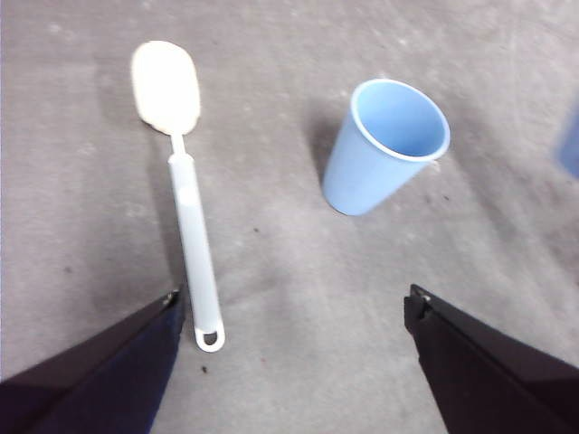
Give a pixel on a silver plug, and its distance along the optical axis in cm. There isn't a silver plug in this view.
